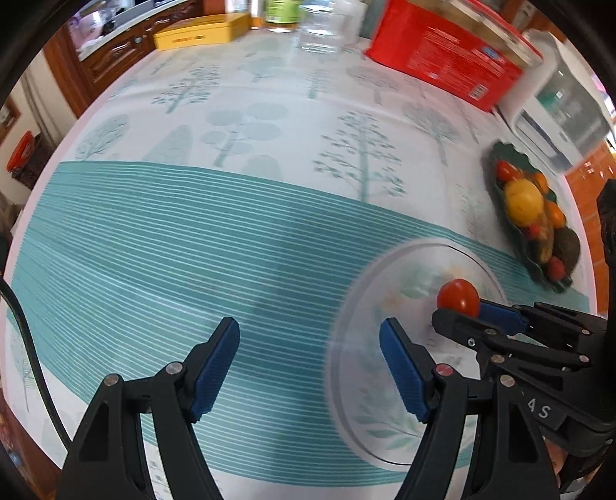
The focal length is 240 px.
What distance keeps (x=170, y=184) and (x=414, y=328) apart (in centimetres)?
23.2

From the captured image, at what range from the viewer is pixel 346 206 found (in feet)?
0.607

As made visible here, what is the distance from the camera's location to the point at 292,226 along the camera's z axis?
17.4 cm

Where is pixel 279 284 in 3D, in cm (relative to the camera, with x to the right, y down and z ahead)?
(-1.8, 1.6, 15.9)

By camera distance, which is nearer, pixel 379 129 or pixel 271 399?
pixel 271 399

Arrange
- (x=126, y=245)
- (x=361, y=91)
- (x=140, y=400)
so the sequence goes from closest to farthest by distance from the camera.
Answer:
(x=140, y=400) → (x=126, y=245) → (x=361, y=91)

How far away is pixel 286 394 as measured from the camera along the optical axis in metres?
0.137

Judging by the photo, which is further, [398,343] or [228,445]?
[228,445]

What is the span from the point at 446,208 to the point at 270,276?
0.180 metres

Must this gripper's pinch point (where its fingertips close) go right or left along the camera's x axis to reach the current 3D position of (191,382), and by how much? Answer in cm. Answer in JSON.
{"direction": "left", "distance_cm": 4.0}

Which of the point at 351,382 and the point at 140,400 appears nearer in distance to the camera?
the point at 140,400

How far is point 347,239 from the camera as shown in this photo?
0.176m

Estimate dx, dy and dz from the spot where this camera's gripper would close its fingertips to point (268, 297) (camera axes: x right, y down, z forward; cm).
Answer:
(-2.6, -1.0, 2.5)

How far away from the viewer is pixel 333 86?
24.3cm

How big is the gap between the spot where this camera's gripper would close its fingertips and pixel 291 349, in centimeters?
3.0

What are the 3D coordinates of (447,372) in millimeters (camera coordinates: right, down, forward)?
(52, 41, 69)

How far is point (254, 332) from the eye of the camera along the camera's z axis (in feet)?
0.484

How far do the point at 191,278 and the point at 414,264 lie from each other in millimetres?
169

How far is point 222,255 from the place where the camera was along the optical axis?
16.0 centimetres

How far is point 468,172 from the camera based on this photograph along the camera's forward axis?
226 millimetres

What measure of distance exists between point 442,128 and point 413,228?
19.2cm

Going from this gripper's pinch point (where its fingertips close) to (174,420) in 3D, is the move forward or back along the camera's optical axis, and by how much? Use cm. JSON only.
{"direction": "back", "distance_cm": 8.1}

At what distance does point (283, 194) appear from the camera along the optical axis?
181mm

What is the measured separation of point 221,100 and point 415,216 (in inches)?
9.57

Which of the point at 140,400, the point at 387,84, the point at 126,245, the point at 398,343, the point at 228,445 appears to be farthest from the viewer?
the point at 387,84

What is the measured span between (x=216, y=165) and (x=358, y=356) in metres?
0.190

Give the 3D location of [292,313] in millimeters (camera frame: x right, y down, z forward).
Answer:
(-10, 35, 154)
